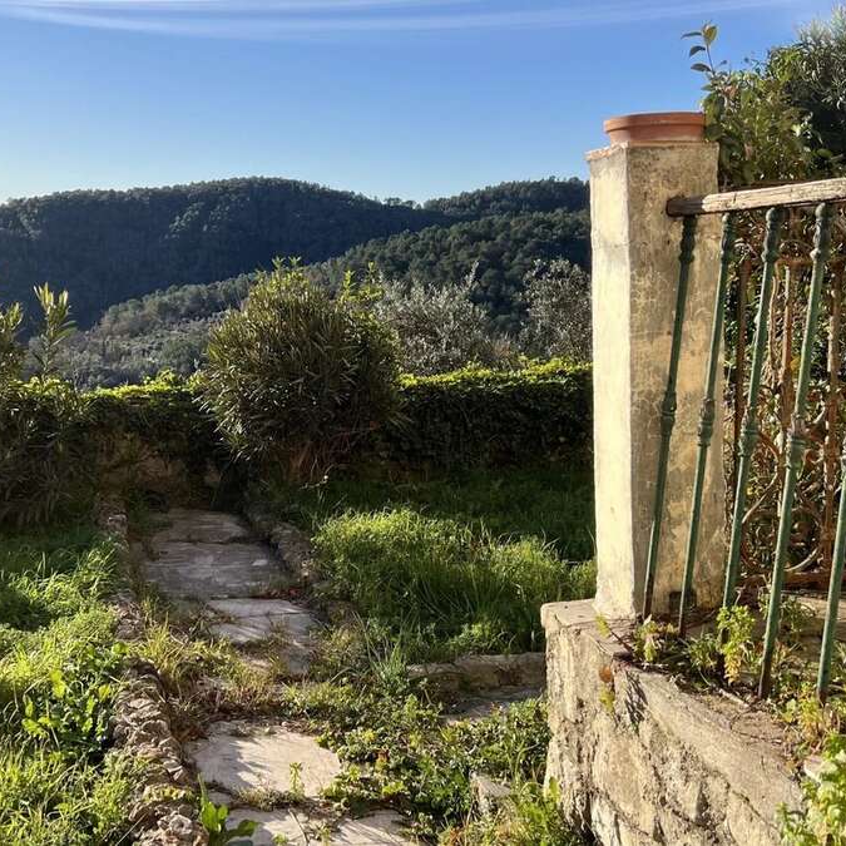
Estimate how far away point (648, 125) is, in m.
2.229
